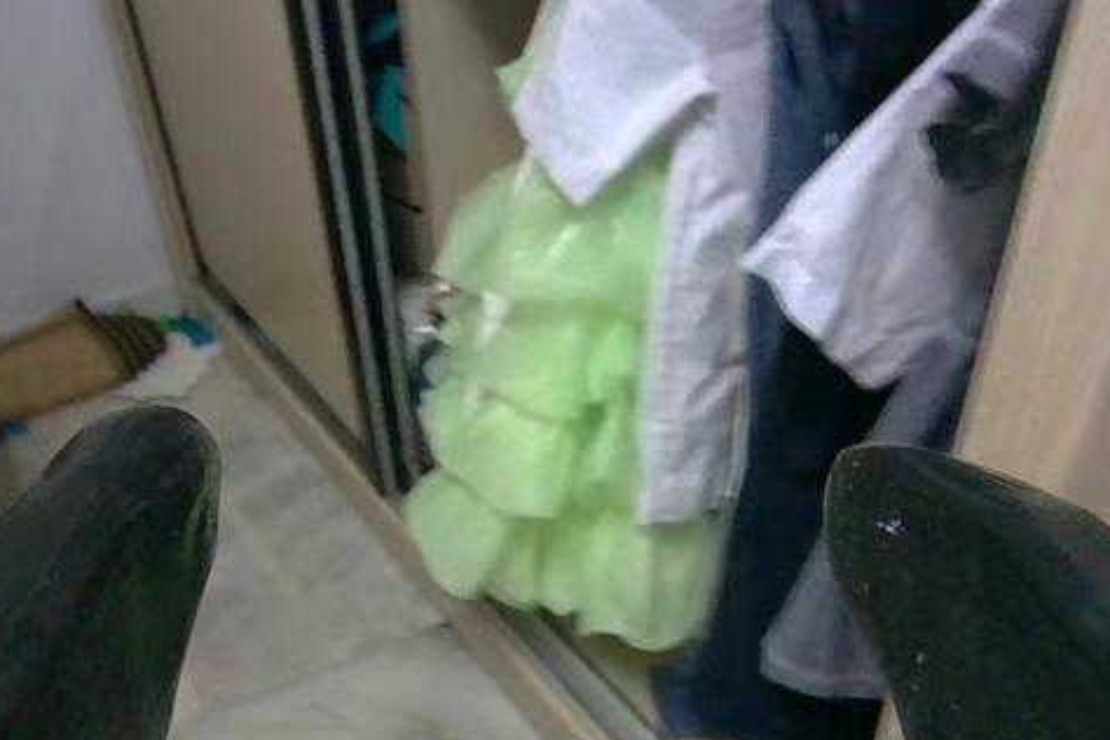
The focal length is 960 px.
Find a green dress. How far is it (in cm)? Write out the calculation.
Pixel: (563, 436)
Opposite edges: (535, 159), (575, 623)
Span in the image = sqrt((575 - 535)^2 + (623 - 159)^2) = 466 px
Physical span: about 39.1 cm
Depth = focal length * physical span / span in the image = 960 * 39.1 / 466 = 80.5 cm
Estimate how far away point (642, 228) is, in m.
0.70
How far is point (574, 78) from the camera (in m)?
0.68
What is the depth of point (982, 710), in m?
0.08
